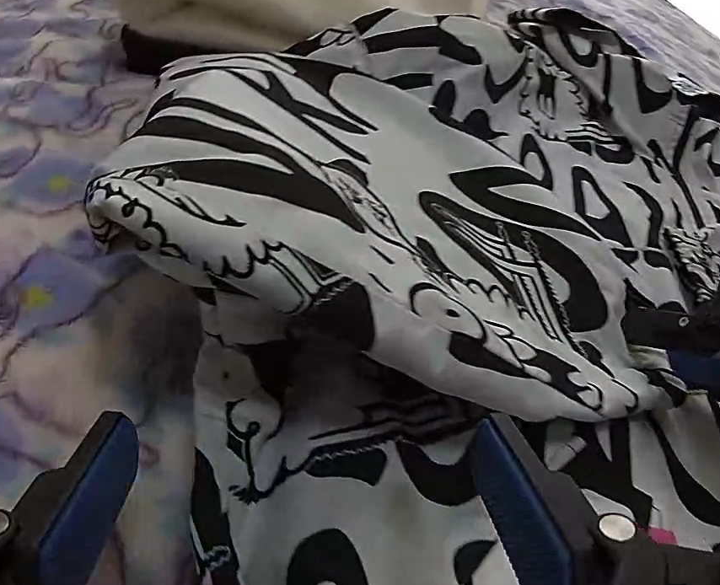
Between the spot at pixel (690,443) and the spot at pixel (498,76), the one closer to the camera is the spot at pixel (690,443).
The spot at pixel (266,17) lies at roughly thirty centimetres from the camera.
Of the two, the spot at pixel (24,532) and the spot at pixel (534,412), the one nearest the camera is the spot at pixel (24,532).
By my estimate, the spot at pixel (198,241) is thirteen centimetres from the camera.
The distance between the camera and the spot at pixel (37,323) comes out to seventeen centimetres.
